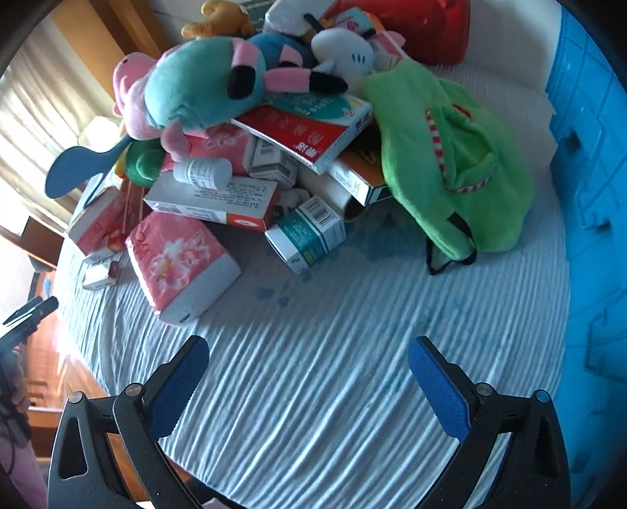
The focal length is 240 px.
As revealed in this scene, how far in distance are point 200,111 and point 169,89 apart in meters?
0.032

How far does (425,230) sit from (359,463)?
0.199 m

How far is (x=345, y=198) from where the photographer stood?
0.188 meters

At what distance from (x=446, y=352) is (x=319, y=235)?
14.4 centimetres

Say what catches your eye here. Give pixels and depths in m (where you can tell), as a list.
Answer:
- red bag [423,27]
- pink tissue pack [182,264]: 0.188 m
- blue plastic crate [588,196]
- green plush [450,156]: 0.168 m
- teal box [308,239]: 0.188 m

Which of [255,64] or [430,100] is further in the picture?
[430,100]

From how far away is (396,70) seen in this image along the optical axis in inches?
6.27

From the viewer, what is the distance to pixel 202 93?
0.113m

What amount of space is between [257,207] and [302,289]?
0.264 ft

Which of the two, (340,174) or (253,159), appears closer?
(340,174)

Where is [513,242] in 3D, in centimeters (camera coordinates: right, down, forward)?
(20.2, -2.4, 17.5)

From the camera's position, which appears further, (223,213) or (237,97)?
(223,213)

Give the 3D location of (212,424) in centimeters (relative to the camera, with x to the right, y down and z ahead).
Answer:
(-9.3, 15.1, 18.2)

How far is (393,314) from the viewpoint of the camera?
18.9 cm

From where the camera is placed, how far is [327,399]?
0.574 ft

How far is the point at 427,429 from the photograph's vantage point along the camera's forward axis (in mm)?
148

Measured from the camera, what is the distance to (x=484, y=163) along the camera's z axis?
0.167m

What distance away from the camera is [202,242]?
194mm
